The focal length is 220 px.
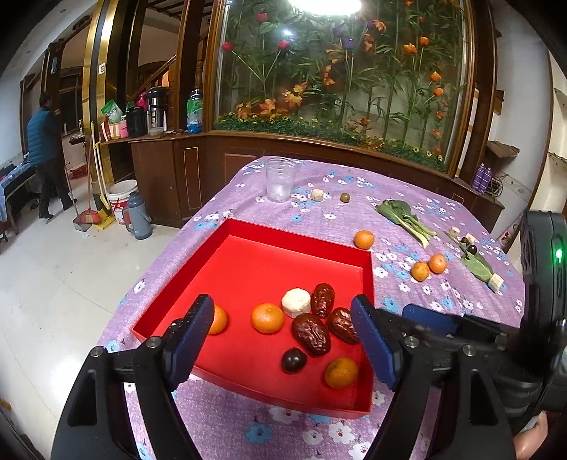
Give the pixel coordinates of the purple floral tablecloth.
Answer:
(393,288)

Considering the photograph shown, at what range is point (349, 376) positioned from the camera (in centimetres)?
16.0

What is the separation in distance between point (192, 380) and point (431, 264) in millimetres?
403

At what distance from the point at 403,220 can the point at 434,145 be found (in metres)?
1.250

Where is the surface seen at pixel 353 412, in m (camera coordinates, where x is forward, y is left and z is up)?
(0.127, -0.057, -0.141)

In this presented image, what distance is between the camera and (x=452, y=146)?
1.128m

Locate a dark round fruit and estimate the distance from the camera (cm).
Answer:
(294, 360), 17.6 cm

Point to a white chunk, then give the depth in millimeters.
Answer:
(296,302), 233 millimeters

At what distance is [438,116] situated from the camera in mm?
1073

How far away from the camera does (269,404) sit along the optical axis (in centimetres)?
15.7

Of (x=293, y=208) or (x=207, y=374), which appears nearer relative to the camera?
(x=207, y=374)

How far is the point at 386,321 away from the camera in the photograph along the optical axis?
0.085m

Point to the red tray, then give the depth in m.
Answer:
(248, 254), 0.325 m

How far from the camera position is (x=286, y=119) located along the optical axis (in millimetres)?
1267

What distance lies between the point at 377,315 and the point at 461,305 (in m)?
0.328

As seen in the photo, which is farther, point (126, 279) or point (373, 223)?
point (126, 279)

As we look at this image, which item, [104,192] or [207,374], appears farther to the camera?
[104,192]

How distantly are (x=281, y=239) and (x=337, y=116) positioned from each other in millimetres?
1241

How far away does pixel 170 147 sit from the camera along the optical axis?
1212 millimetres

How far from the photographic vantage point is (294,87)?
1.126 metres

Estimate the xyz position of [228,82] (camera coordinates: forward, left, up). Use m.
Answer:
(1.155, 0.366, 1.050)
